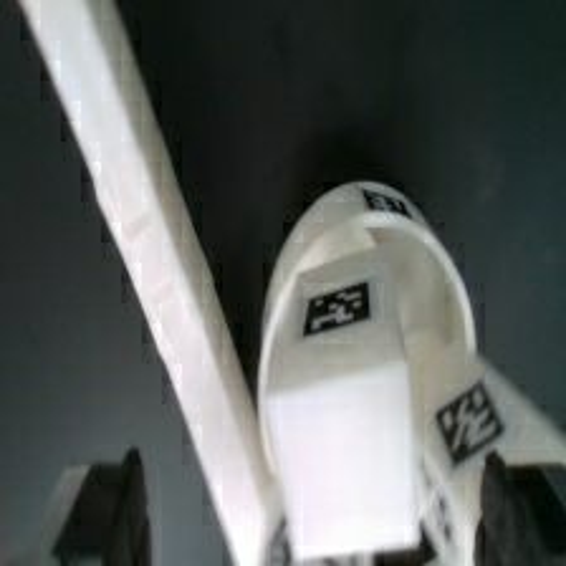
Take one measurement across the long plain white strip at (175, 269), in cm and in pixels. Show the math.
Physical size ≈ 3.5 cm
Edges: (136, 285), (204, 259)
Apparent size = √((204 - 136)² + (285 - 259)²) = 73 px
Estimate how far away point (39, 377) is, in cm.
21.2
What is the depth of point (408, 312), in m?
0.203
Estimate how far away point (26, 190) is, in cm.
19.2
